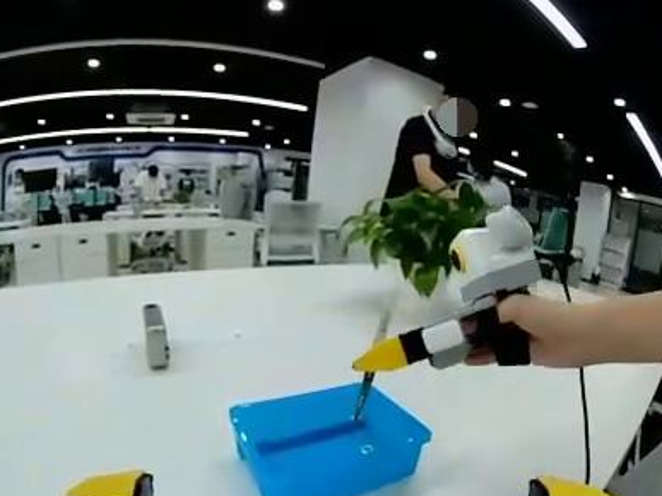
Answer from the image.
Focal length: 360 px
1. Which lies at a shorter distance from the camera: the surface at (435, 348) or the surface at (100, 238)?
The surface at (435, 348).
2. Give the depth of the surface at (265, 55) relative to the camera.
3.52 m.
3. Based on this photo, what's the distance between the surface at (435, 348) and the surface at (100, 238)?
2.60 m.
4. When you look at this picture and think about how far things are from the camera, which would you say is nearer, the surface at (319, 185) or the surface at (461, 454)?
The surface at (461, 454).
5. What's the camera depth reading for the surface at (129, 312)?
0.69 m.
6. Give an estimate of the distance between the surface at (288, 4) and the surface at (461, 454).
3.28 m.
